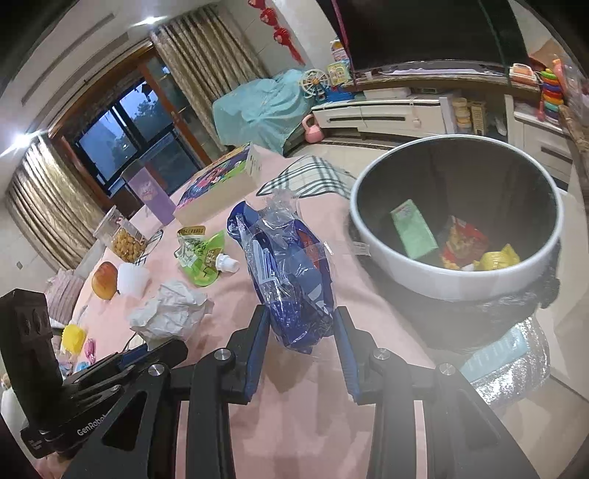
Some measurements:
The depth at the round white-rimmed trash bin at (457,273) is 10.3 centimeters.
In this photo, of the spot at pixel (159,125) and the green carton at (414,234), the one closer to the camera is the green carton at (414,234).
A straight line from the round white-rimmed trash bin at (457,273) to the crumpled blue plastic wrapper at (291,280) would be 9.1 centimeters long.
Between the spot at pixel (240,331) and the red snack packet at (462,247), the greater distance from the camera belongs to the red snack packet at (462,247).
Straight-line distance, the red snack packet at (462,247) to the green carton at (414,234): 10.0 centimeters.
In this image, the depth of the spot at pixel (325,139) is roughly 180.1 centimeters.
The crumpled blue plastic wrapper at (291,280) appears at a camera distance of 10.9 centimeters.
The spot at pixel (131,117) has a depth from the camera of 248.5 centimeters.
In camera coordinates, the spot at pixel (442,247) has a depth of 25.8 centimeters.
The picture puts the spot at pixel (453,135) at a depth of 19.1 centimeters.
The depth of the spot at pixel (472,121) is 75.3 centimeters.
